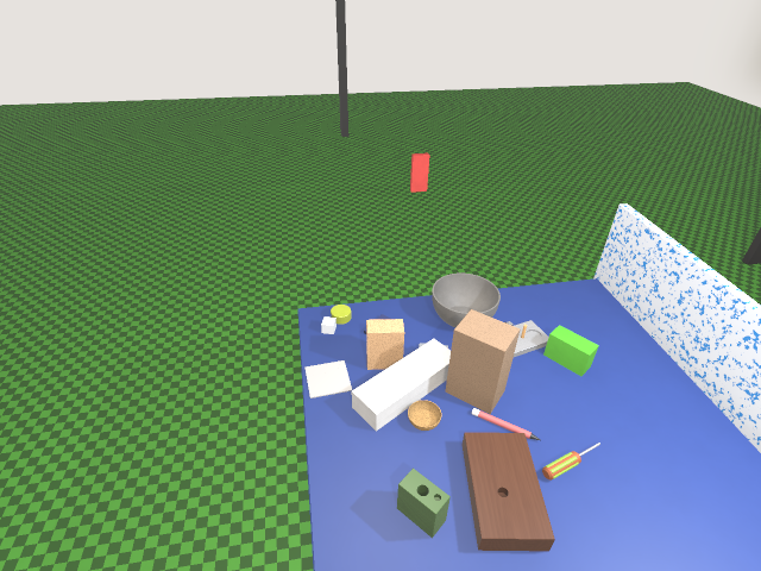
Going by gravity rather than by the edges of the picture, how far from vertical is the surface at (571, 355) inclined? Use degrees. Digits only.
0
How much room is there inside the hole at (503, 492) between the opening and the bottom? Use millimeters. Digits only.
13
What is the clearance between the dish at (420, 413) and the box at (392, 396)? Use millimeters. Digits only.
8
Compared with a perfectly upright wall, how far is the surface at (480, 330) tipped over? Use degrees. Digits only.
90
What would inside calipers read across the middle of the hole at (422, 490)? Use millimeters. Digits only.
17
